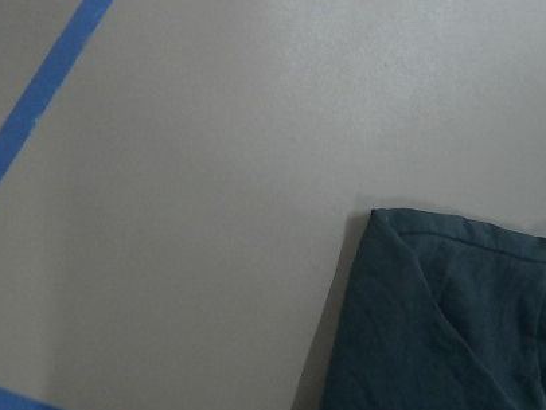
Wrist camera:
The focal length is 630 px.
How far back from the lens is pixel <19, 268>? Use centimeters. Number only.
25.3
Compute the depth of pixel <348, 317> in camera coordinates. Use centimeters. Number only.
30.2
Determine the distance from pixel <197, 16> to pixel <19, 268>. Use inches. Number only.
5.2
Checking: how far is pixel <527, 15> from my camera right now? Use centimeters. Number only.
37.6
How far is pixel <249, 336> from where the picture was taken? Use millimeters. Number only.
290
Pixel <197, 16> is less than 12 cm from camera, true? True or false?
False
